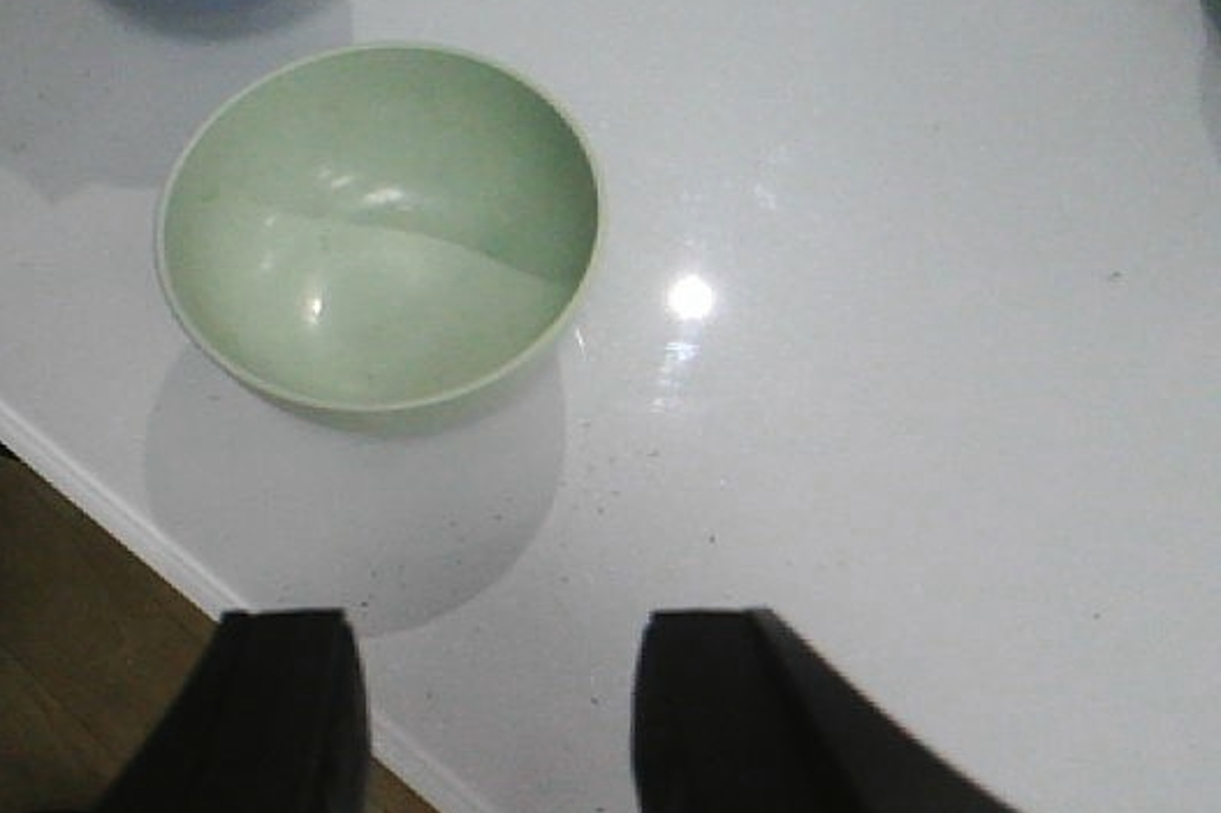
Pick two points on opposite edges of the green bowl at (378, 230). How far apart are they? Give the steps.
True span ≈ 13.0 cm
Opposite edges: (158, 229), (596, 229)
Apparent span = 596 - 158 = 438 px
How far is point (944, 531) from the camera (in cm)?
34.9
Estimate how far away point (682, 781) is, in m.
0.09
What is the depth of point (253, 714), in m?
0.09
